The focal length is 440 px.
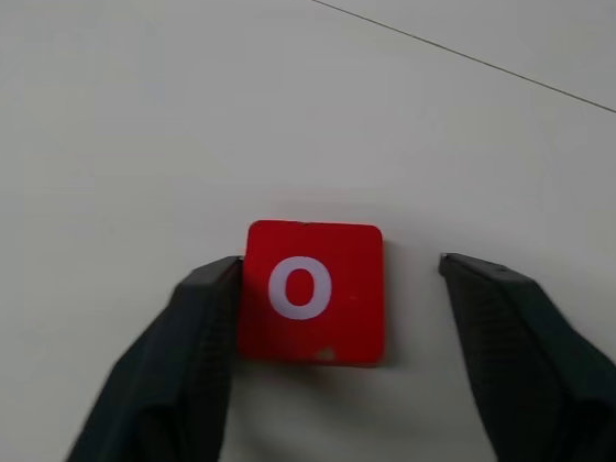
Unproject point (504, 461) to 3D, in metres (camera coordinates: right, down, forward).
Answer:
(0.034, 0.040, 0.074)

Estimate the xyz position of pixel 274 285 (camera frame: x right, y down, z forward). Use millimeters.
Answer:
(-7, 12, 95)

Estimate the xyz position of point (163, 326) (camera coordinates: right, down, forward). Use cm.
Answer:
(-2.3, 1.5, 6.8)

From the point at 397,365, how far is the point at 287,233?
4.4cm

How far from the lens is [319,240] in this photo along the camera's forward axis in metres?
0.098

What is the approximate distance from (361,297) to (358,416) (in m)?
0.031

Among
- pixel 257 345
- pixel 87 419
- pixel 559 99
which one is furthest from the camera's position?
pixel 559 99

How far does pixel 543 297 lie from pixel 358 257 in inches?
1.49

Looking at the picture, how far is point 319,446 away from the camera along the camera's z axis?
0.328 ft

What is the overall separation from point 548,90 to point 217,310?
147mm

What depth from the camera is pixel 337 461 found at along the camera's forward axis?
0.321 feet

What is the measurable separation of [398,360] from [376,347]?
2.1cm

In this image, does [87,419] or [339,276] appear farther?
[339,276]

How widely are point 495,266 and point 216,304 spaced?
0.198ft

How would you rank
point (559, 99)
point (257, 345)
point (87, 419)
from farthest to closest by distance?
1. point (559, 99)
2. point (257, 345)
3. point (87, 419)

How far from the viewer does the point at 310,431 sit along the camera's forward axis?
10.1 centimetres

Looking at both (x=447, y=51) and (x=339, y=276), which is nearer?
(x=339, y=276)

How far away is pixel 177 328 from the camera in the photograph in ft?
0.221

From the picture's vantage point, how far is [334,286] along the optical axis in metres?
0.095

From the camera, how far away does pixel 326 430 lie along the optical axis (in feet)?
0.333

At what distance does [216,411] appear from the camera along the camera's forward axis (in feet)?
0.241

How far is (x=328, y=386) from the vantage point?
0.350 feet
